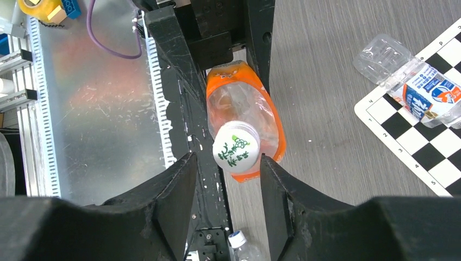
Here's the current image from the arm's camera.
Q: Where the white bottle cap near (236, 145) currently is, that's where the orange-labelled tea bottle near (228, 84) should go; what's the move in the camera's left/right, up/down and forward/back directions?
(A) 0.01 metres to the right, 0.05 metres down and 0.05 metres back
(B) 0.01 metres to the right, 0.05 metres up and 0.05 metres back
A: A
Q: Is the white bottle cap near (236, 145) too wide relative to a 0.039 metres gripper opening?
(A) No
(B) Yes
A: A
